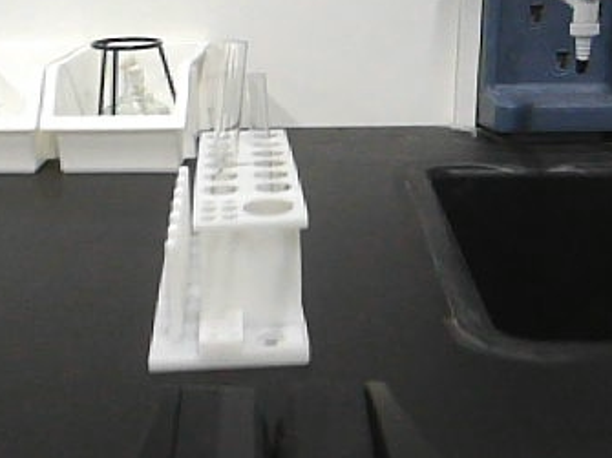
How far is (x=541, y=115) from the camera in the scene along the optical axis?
104.8 cm

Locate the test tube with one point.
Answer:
(229, 95)

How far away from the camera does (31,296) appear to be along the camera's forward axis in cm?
66.5

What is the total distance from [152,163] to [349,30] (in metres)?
0.329

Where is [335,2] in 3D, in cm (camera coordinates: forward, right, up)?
(112.9, 3.6, 28.3)

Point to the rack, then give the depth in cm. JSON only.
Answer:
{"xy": [234, 260], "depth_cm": 57.0}

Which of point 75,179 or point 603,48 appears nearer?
point 75,179

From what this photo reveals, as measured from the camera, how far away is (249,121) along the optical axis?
3.786 ft

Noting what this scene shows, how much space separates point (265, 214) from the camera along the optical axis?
1.862 feet

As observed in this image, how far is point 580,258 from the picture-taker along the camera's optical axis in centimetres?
98.9

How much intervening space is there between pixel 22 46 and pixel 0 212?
1.231 feet

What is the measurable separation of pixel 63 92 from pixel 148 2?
206 mm

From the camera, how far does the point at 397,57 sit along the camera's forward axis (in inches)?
45.28

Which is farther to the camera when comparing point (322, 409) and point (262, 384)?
point (262, 384)

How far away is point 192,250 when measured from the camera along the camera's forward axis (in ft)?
2.084

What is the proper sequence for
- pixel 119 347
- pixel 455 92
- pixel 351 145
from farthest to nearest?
pixel 455 92 → pixel 351 145 → pixel 119 347

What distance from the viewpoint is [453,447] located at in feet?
1.577

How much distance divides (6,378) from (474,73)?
0.762m

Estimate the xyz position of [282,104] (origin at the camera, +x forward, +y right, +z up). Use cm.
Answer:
(117.3, -3.1, 16.2)
